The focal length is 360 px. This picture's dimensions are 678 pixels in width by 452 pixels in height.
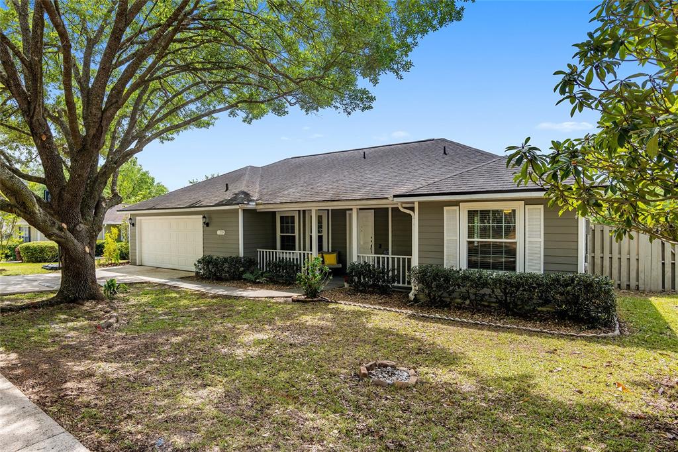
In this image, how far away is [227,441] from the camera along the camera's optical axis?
320 cm

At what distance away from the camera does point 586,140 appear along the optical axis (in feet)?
11.2

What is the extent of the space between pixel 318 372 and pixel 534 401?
251cm

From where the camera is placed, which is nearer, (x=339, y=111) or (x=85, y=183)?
(x=85, y=183)

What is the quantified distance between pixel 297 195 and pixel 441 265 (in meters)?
5.56

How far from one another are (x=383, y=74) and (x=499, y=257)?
206 inches

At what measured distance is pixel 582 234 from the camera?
7.36m

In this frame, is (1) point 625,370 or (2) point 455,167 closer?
(1) point 625,370

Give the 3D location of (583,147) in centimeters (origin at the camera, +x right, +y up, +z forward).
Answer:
(225, 72, 335)

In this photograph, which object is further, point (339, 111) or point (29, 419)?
point (339, 111)

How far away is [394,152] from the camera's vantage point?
47.5 ft

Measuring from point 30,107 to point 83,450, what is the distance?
7.74 meters

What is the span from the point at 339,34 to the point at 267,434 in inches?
332

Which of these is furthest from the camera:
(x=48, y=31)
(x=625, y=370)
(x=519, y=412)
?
(x=48, y=31)

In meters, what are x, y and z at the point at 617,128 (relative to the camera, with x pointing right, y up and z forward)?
(1.93, 0.67, 2.52)

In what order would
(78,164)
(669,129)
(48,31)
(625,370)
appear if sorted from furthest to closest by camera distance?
(48,31) > (78,164) > (625,370) > (669,129)

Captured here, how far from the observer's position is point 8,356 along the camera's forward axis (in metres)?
5.38

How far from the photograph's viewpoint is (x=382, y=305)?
28.7 feet

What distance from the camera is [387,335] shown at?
20.8 ft

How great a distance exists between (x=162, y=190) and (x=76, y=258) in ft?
137

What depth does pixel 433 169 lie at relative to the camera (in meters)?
11.5

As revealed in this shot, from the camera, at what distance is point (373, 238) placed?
1277cm

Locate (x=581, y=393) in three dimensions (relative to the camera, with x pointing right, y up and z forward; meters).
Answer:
(2.74, -1.89, 4.12)
